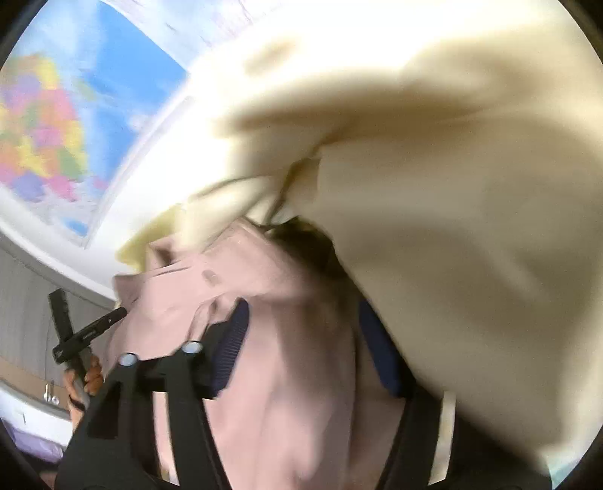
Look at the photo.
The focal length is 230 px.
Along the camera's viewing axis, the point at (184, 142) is 0.217 m out.
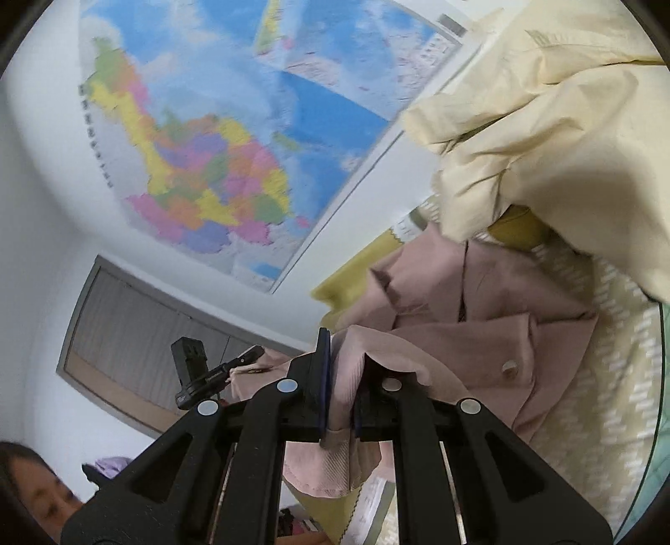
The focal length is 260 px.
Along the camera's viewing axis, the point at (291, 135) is 0.318 m out.
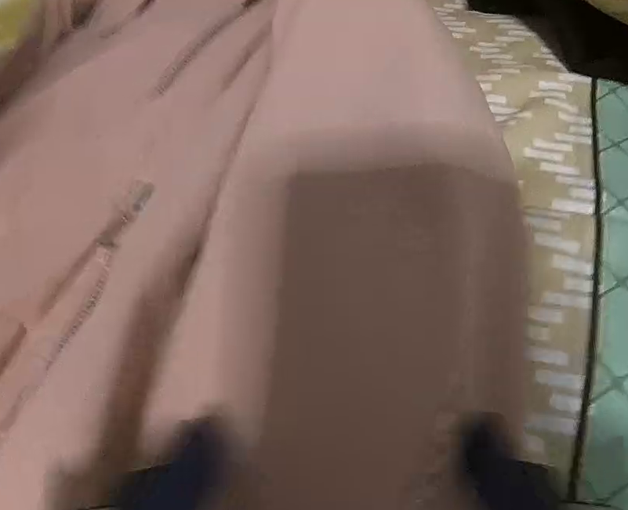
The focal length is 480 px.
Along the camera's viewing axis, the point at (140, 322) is 0.158 m out.
